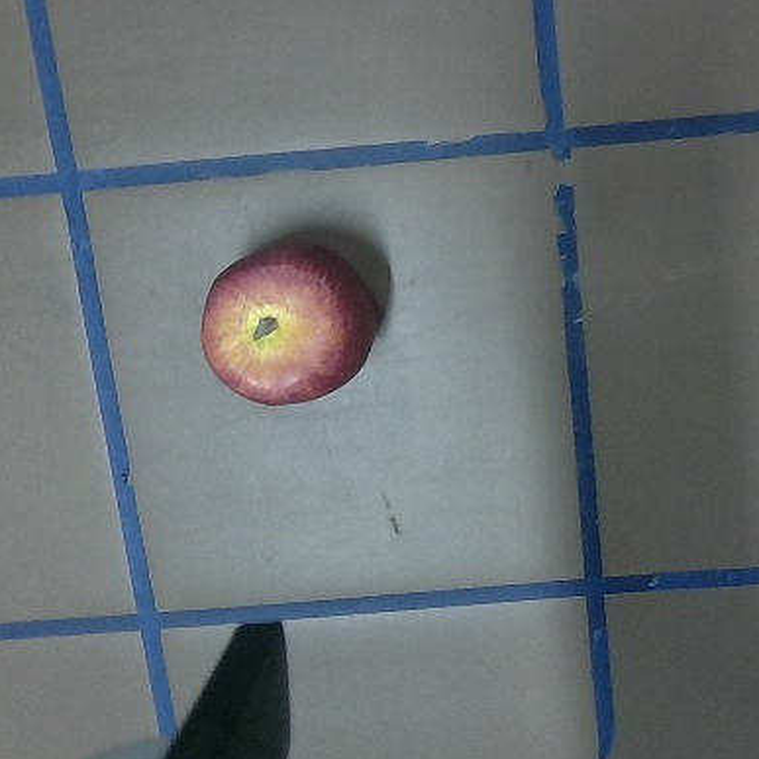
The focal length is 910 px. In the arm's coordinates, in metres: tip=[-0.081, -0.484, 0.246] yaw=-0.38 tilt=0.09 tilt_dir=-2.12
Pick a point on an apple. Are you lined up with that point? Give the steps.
Apple: at (289, 328)
Going straight down, the gripper lands at: (525, 309)
Gap right in the picture ≈ -0.104 m
Gap up in the picture ≈ 0.004 m
Picture right, in the arm's axes = (cos(yaw), sin(yaw)) = (cos(-0.38), sin(-0.38)) = (0.929, -0.371)
Picture up, in the arm's axes = (-sin(yaw), cos(yaw)) = (0.371, 0.929)
Move = gap right * picture right + gap up * picture up = -0.104 * (0.929, -0.371) + 0.004 * (0.371, 0.929) = (-0.095, 0.042) m
Target = tip + move = (-0.081, -0.484) + (-0.095, 0.042) = (-0.176, -0.442) m
Distance to move = sqrt((-0.095)^2 + 0.042^2) = 0.104 m
Lined up (within 0.02 m)? 0.104 >= 0.02, so no
